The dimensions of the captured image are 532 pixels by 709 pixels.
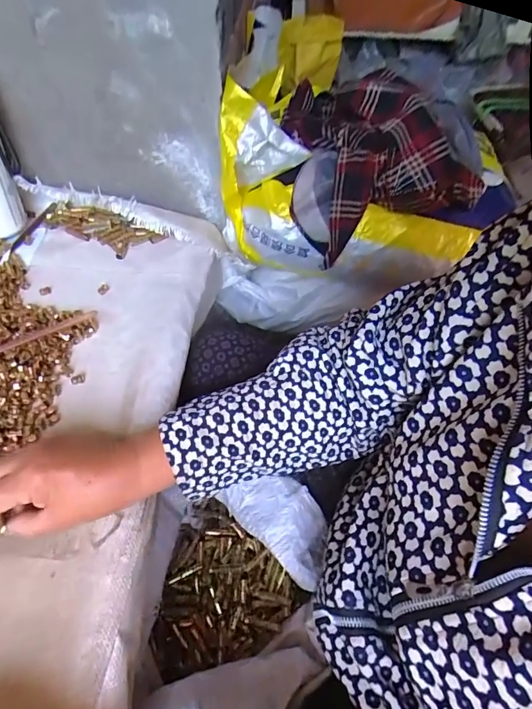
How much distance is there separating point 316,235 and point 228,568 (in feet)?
1.419

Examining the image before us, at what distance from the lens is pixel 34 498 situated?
1.016ft

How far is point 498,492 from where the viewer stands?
0.211 m

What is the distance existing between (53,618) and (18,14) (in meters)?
0.533

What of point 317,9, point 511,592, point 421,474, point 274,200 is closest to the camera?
point 511,592

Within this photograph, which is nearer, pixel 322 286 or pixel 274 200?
pixel 274 200

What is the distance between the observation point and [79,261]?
554 mm

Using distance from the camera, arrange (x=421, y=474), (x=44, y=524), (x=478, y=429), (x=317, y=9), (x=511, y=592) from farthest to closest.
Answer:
(x=317, y=9) → (x=44, y=524) → (x=421, y=474) → (x=478, y=429) → (x=511, y=592)

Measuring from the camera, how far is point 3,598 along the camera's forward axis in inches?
12.70

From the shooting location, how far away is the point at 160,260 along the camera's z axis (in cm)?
55.1

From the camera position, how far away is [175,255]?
55.4cm

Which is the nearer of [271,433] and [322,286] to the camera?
[271,433]

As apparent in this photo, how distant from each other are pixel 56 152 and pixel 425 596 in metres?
0.616

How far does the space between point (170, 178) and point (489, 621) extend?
1.910 ft

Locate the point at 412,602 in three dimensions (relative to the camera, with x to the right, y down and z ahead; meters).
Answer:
(0.087, 0.147, 0.252)

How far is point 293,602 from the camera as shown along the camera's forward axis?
48.5cm

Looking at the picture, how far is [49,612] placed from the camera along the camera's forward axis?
0.319 m

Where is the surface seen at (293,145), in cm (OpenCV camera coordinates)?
(3.6, -26.6, 54.1)

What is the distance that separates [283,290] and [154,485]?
1.393ft

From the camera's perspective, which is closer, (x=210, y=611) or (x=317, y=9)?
(x=210, y=611)

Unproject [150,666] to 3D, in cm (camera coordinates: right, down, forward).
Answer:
(-11.7, 31.8, 43.3)

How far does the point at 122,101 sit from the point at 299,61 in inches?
66.38

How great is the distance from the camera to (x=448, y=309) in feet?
0.939
